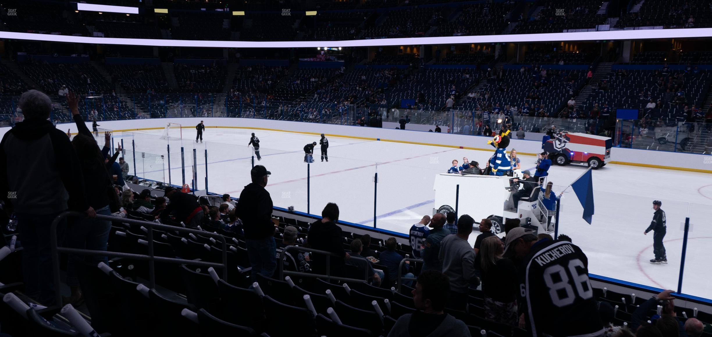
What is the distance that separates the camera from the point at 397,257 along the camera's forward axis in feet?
21.5

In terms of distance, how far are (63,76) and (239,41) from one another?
539 inches

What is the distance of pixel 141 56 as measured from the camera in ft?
149

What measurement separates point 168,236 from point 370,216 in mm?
7398

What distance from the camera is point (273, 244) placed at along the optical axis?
4.95 m

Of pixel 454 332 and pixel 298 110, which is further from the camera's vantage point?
pixel 298 110

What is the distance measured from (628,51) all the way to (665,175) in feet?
49.7

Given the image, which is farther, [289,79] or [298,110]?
[289,79]

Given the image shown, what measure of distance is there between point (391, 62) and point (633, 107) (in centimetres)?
1969

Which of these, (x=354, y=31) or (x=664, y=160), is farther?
(x=354, y=31)

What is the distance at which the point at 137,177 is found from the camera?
50.8 feet

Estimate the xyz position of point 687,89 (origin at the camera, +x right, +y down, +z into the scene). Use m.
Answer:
(16.85, -4.00, 26.11)

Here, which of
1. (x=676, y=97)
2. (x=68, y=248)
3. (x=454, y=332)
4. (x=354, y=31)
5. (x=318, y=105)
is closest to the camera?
(x=454, y=332)

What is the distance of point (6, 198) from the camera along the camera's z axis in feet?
11.8

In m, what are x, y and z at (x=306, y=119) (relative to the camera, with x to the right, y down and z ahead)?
(-3.23, -3.23, 33.78)

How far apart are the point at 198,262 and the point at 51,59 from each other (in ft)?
139

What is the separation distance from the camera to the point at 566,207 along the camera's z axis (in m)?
9.05

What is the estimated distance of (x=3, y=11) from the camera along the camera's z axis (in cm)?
3812

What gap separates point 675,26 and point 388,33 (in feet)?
65.2

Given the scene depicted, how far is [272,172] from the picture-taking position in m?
14.2

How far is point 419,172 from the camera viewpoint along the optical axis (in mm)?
14125

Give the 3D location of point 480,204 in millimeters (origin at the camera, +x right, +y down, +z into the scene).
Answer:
(2615, 751, 10820)

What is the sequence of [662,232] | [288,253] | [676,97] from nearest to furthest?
1. [288,253]
2. [662,232]
3. [676,97]
